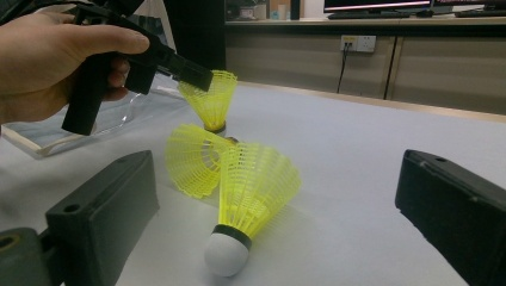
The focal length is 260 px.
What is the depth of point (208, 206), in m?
0.216
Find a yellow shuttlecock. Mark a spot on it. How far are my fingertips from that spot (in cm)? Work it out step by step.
Where the fingertips would meet: at (272, 162), depth ~ 11.2 cm
Yellow shuttlecock: at (260, 180), depth ~ 17.8 cm
Forward = object depth - fingertip depth = 17.8 - 11.2 = 6.6 cm
Right of the fingertips ~ -0.3 cm
Down from the fingertips ~ 1.7 cm
Straight-line distance = sqrt(forward**2 + right**2 + down**2) = sqrt(6.6**2 + (-0.3)**2 + 1.7**2) = 6.8 cm
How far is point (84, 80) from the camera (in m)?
0.230
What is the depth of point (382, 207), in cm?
20.5
